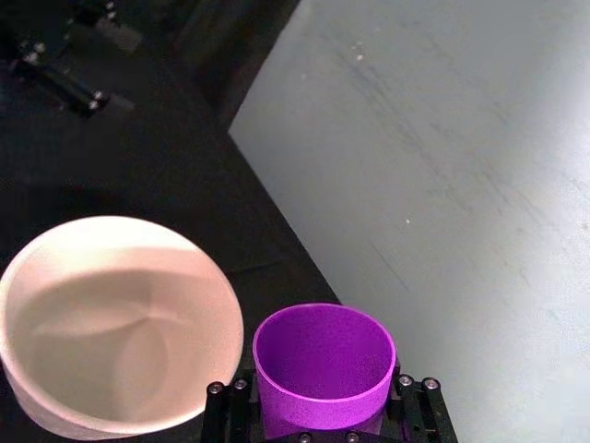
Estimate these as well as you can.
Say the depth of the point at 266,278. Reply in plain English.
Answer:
Along the camera's viewing axis, the point at 266,278 is 40.9cm out.
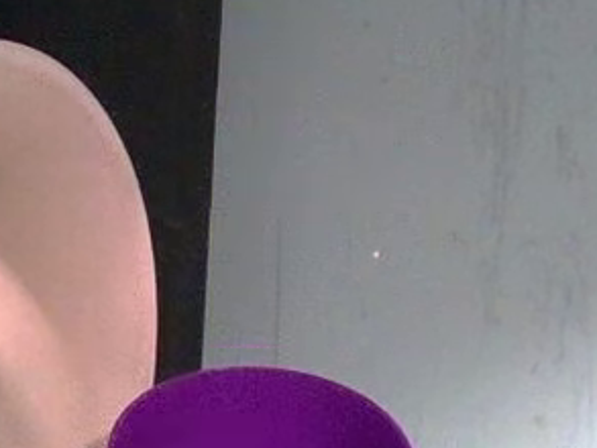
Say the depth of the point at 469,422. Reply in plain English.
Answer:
Along the camera's viewing axis, the point at 469,422 is 70.7cm out.
